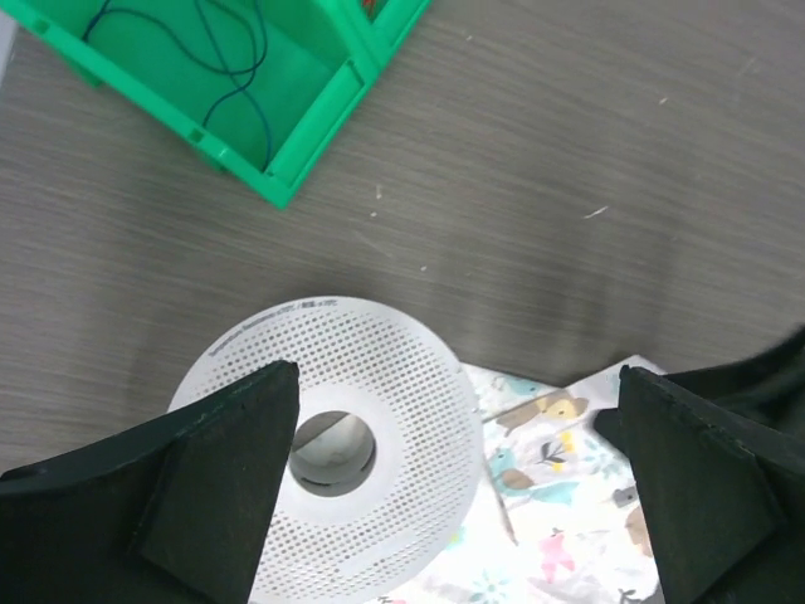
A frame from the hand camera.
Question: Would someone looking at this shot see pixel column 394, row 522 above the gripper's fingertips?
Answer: no

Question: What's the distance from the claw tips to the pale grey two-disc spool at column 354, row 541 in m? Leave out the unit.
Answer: 0.247

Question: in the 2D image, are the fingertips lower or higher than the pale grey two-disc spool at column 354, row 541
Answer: higher

